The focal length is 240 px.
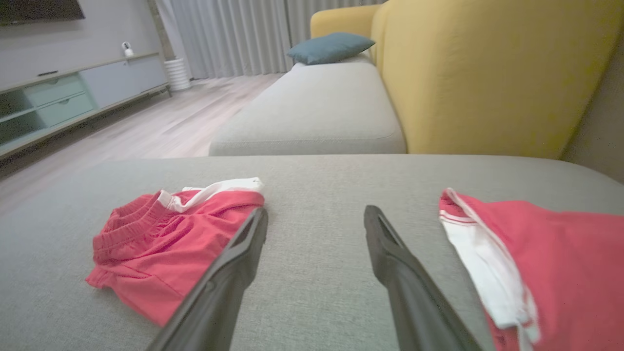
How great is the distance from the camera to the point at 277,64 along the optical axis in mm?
3485

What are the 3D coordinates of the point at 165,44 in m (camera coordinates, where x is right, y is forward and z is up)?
(-1.820, 2.887, 1.863)

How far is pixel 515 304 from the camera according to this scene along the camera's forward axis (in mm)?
169

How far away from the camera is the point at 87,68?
189.3cm

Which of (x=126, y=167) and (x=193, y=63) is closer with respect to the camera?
(x=126, y=167)

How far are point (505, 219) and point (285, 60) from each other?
3795 mm

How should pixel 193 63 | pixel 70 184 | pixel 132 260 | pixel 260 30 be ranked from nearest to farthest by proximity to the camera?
pixel 132 260
pixel 70 184
pixel 260 30
pixel 193 63

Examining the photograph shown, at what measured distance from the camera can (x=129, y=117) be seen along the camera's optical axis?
230.3 cm

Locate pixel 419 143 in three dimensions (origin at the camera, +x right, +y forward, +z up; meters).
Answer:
(0.257, 0.572, 0.124)

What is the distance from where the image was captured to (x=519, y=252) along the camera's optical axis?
20.4cm

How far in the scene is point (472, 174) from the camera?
1.179 ft

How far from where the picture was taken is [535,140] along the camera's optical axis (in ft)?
1.565

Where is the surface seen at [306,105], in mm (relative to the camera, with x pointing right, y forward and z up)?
(-17, 742, 277)

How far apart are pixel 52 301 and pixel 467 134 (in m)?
0.696

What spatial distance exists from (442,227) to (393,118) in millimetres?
497

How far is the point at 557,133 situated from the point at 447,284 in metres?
0.495

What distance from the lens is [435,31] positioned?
45.8 cm

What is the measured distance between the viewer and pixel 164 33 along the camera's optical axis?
284.6 centimetres

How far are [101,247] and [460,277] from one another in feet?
1.103

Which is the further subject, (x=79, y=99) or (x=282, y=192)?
(x=79, y=99)

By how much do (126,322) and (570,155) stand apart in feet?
2.604

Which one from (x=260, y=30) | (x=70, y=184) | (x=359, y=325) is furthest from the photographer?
(x=260, y=30)

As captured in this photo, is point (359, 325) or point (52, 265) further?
point (52, 265)
